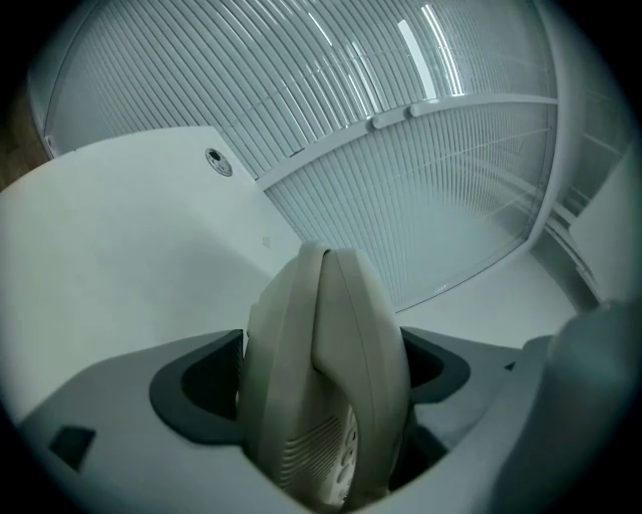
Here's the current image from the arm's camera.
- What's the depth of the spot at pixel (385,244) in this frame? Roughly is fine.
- 56 cm
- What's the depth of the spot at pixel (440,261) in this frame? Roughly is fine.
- 67 cm
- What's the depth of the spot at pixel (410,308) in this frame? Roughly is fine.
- 95 cm
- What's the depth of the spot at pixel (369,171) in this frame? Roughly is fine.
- 38 cm
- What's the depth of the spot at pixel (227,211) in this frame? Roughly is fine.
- 21 cm
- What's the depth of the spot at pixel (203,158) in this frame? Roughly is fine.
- 19 cm
